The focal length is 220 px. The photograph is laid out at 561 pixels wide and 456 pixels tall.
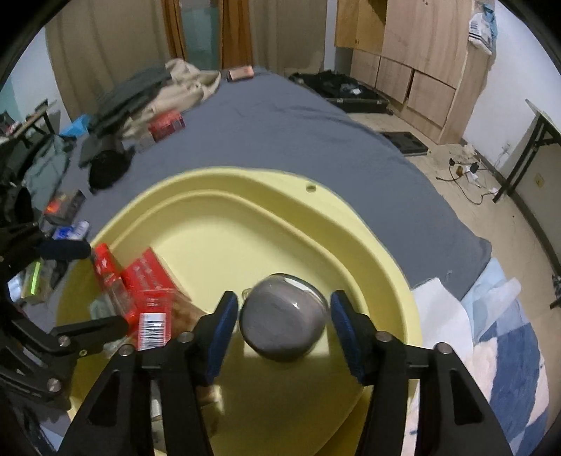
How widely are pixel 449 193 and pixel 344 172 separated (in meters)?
1.13

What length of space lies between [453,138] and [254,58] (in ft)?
5.60

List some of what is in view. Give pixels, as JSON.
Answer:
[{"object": "tray floor", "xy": [245, 228]}, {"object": "barcoded box", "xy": [154, 325]}, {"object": "tin", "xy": [283, 317]}]

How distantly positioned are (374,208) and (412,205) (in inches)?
2.65

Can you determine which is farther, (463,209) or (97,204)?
(463,209)

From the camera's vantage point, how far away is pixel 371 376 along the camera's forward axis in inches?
2.41

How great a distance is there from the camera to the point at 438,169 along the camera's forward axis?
42.66 inches

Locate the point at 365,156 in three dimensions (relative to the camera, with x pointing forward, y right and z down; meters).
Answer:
(0.326, 0.139, -0.140)

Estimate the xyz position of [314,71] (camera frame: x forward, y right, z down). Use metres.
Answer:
(1.539, 0.296, -1.547)

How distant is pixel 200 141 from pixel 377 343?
0.43 meters

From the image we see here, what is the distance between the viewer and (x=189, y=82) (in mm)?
439

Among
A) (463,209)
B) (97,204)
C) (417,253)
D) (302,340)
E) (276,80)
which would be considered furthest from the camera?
(463,209)

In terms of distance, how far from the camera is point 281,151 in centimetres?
33.9

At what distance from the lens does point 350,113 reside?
1340 millimetres

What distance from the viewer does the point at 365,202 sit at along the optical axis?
278 millimetres

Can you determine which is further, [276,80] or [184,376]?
[276,80]

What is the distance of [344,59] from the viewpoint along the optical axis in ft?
4.79

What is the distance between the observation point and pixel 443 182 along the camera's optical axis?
1022mm
